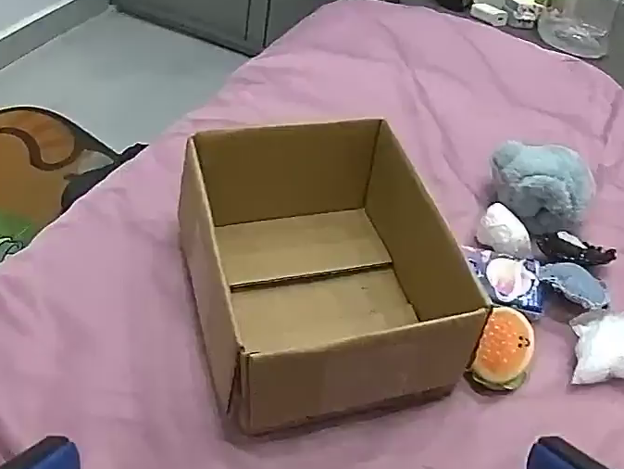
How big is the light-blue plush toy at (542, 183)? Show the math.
True size ≈ 7.6 cm
Opposite edges: (542, 145), (542, 234)
Apparent size = 234 − 145 = 89 px
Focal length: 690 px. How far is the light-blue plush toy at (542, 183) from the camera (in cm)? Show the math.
Depth = focal length × true size / apparent size = 690 × 7.6 / 89 = 58.9 cm
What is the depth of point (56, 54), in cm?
154.0
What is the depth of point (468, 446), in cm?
43.2
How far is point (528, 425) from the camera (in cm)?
44.3
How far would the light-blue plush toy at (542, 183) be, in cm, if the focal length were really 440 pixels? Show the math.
Depth = focal length × true size / apparent size = 440 × 7.6 / 89 = 37.6 cm
